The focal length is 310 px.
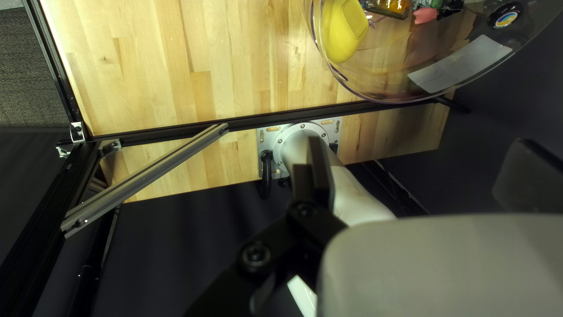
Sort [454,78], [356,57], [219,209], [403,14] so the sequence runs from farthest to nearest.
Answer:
[219,209] → [356,57] → [403,14] → [454,78]

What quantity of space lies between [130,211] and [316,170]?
0.945m

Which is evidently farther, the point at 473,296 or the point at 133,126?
the point at 133,126

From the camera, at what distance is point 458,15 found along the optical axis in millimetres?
471

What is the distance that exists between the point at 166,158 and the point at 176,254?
39.9cm

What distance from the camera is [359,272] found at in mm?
67

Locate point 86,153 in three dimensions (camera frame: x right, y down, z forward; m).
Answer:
(-0.312, -0.006, 0.504)

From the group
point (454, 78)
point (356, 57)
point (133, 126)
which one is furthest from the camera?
point (356, 57)

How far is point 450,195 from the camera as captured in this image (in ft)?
2.519

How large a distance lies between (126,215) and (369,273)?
97.8 cm

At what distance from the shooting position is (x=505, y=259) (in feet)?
0.222

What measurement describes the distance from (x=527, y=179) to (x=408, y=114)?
0.627m

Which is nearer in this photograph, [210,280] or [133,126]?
[133,126]

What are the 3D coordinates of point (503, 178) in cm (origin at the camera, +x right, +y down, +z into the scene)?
(9.9, 0.9, 13.7)

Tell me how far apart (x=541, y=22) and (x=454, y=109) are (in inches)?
12.87

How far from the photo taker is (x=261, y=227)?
0.862m

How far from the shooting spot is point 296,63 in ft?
1.904

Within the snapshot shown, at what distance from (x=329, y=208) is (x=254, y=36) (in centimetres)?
48.5

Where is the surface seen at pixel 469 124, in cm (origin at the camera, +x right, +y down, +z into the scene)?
(43.0, -7.2, 70.3)

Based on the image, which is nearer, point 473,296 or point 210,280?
point 473,296

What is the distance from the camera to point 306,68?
591 mm

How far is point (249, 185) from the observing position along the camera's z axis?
40.26 inches

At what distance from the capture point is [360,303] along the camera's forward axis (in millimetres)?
62
